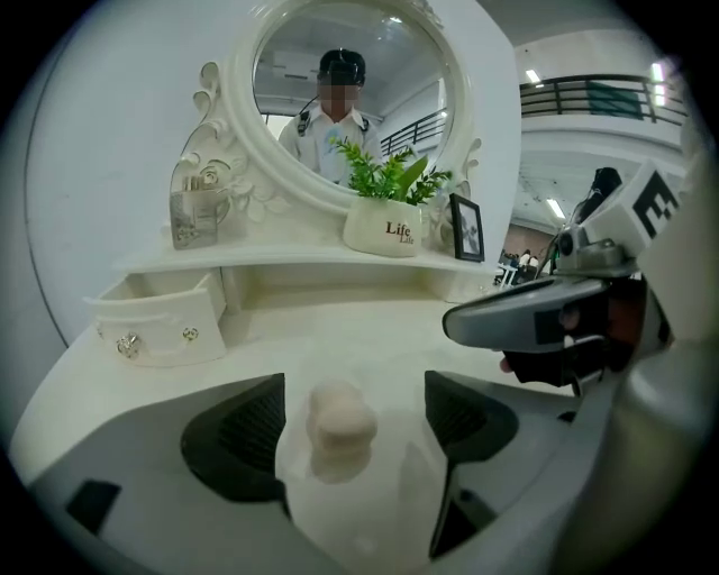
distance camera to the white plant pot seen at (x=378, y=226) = 21.9cm
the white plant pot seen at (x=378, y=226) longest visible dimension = 11.7cm
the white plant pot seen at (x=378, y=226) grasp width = 7.6cm
